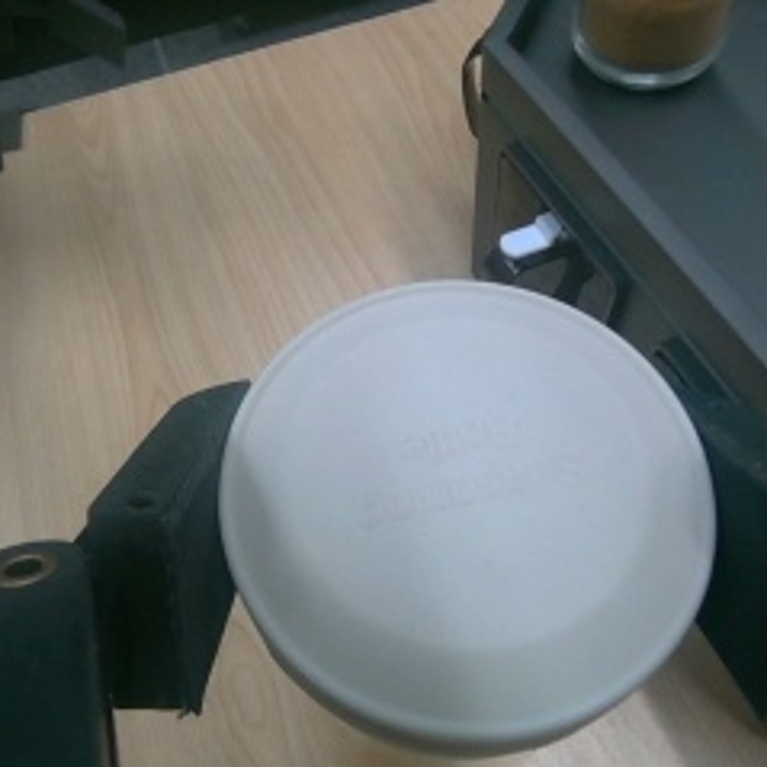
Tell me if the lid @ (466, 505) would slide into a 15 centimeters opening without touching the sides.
Yep.
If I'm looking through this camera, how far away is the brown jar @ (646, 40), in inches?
12 inches or so.
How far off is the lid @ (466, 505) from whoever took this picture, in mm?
Around 86 millimeters.
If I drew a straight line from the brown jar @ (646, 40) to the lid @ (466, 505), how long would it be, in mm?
~283 millimeters
